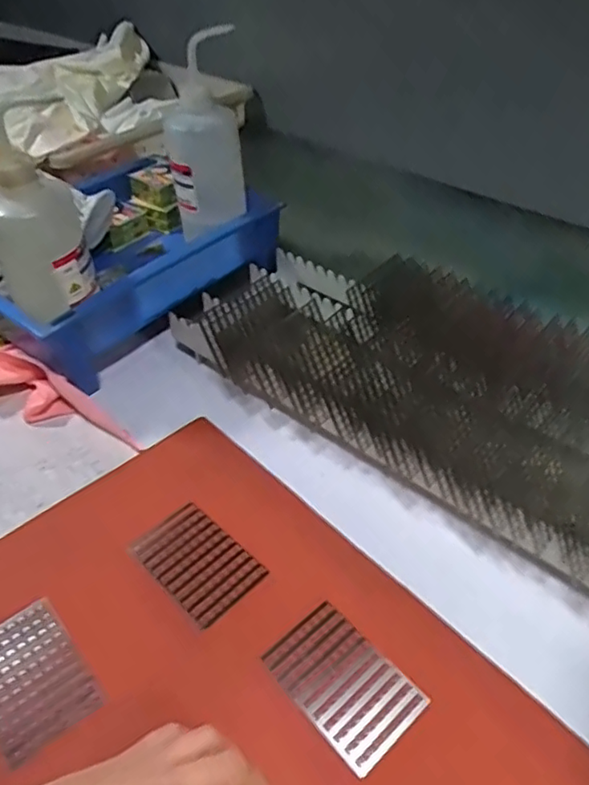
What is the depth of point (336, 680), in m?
0.35
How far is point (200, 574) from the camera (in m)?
0.41
